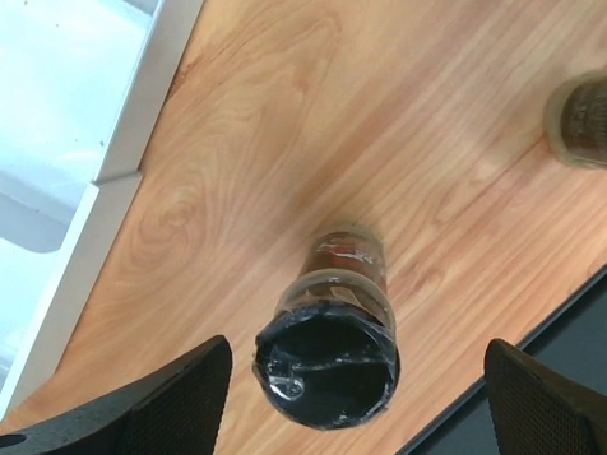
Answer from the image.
Tell the distance of the fingers tips to the white divided plastic tray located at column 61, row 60. Use a full sentence.
The gap from the gripper tips to the white divided plastic tray is around 17.9 centimeters.

